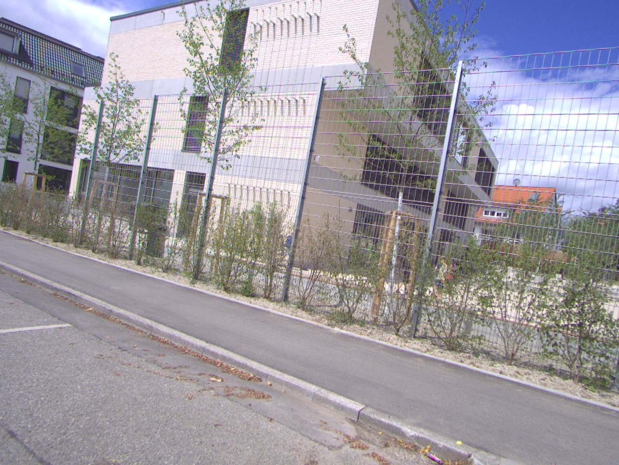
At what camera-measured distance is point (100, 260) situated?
981 centimetres

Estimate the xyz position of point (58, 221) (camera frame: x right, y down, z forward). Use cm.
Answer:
(-706, -30, 1121)

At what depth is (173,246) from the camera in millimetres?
8935

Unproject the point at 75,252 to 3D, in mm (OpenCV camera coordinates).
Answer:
(-6267, 507, 10620)

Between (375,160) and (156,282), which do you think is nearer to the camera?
(375,160)

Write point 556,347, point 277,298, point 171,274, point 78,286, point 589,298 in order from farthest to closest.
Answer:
point 171,274 → point 277,298 → point 78,286 → point 556,347 → point 589,298

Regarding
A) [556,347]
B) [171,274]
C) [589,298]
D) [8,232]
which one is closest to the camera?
[589,298]

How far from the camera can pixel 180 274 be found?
8689 millimetres

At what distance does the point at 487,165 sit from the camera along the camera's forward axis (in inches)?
248

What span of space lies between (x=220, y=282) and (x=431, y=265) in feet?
14.3

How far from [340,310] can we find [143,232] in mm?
5010

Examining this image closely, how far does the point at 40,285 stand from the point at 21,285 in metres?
0.30

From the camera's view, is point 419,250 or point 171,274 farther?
point 171,274

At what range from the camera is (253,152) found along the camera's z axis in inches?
656

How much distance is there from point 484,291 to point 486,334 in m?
1.60

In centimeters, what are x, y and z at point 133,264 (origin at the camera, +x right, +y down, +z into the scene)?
(-423, 75, 946)

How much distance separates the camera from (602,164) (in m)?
4.39

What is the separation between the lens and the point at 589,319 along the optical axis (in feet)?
14.4

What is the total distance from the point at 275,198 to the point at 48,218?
7.55m

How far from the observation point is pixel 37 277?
7262 millimetres

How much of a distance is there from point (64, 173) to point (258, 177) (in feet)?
89.6

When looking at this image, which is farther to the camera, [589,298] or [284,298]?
[284,298]

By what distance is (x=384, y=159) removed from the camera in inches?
249
